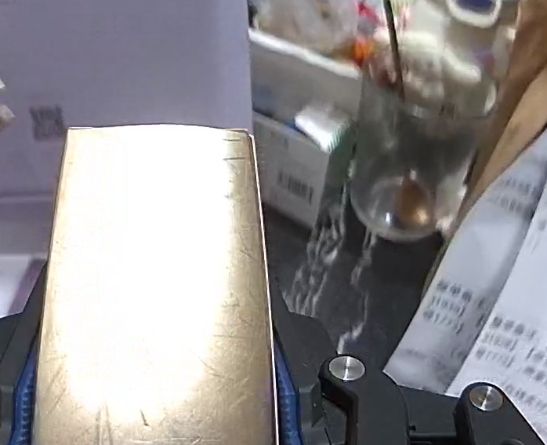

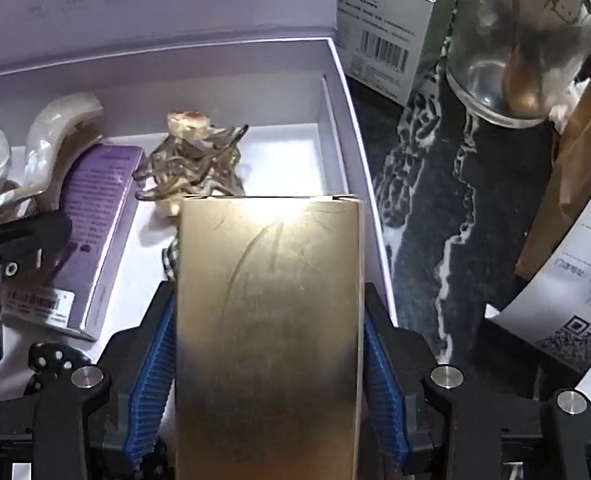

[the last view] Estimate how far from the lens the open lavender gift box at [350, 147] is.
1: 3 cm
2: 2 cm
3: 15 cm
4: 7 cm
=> 3
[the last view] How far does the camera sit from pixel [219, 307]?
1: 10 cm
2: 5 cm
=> 1
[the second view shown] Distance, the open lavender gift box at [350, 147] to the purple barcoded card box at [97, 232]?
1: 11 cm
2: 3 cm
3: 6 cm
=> 1
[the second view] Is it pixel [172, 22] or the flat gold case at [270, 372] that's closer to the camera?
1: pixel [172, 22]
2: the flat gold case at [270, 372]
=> 2
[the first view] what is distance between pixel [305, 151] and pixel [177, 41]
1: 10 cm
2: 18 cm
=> 1
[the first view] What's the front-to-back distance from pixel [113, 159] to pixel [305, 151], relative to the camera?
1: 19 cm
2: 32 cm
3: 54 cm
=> 1
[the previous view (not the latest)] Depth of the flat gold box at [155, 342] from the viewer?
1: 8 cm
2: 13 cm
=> 1
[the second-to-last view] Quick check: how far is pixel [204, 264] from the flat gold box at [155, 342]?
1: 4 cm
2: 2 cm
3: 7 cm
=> 2
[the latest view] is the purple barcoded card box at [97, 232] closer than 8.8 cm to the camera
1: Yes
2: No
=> 2
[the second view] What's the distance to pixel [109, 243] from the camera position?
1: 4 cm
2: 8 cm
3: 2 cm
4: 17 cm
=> 4
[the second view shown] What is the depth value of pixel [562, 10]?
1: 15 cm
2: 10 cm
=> 1
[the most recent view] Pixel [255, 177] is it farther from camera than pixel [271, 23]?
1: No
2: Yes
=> 2
